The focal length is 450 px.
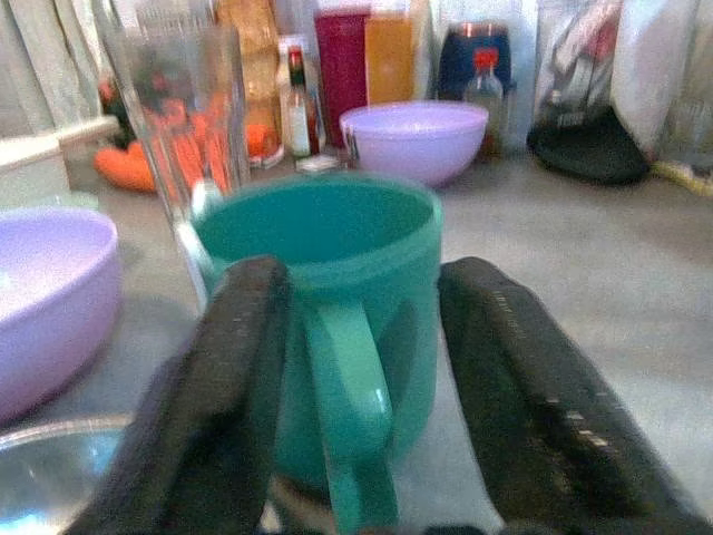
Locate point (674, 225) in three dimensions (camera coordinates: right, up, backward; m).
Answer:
(0.230, 0.025, -0.322)

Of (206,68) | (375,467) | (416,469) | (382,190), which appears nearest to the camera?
(375,467)

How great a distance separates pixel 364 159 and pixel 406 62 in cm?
15.7

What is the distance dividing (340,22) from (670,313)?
17.27 inches

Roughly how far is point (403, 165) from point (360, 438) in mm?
328

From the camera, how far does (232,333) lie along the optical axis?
6.7 centimetres

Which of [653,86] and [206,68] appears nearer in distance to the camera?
[206,68]

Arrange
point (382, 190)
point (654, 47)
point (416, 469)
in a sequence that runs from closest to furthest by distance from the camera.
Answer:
point (416, 469), point (382, 190), point (654, 47)

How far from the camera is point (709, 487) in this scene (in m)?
0.144

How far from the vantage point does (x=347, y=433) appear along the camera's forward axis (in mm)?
95

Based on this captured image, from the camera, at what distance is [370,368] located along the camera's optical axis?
3.92 inches

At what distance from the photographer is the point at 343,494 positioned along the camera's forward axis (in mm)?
101

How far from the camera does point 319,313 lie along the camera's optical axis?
11.3 centimetres

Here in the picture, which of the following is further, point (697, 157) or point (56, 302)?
point (697, 157)

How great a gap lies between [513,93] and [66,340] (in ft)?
1.530

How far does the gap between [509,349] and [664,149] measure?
0.474 metres

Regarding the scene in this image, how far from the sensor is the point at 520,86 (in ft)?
1.593

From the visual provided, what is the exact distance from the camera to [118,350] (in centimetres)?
23.4

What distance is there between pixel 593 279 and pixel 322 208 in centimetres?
17.2

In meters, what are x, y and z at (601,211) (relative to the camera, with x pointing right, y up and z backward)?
(0.194, 0.039, -0.354)

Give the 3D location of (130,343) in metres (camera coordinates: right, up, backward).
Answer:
(-0.118, -0.044, -0.240)

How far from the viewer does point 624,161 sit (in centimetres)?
39.5

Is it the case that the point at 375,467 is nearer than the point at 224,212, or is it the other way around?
the point at 375,467
